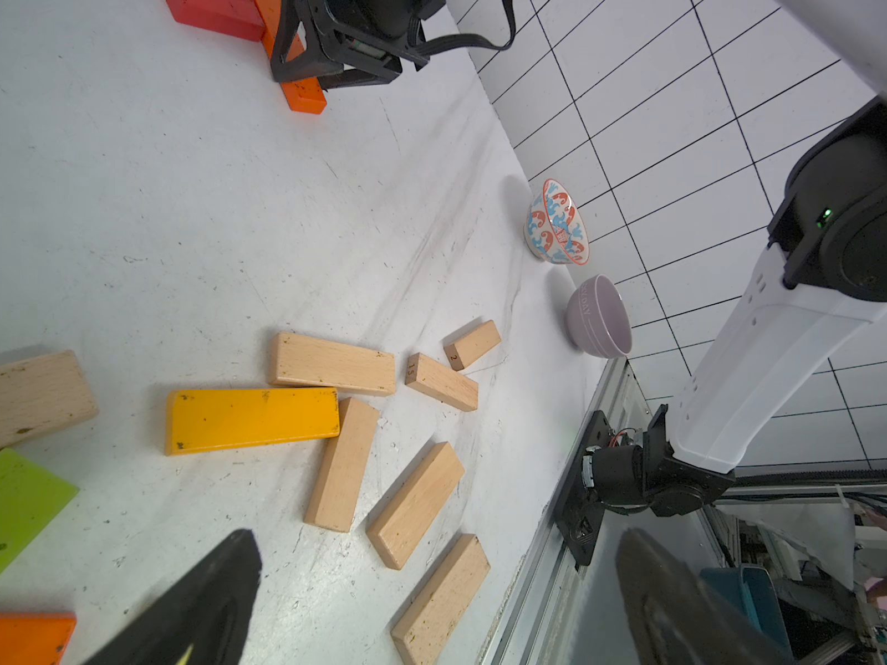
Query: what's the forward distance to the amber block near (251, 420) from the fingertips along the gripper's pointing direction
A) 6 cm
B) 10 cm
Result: B) 10 cm
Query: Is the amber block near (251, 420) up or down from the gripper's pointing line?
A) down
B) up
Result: A) down
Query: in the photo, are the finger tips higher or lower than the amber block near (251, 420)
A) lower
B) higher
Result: A) lower
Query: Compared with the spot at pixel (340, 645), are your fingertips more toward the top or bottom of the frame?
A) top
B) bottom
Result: A) top
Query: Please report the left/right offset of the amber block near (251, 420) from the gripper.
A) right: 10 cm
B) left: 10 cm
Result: B) left: 10 cm
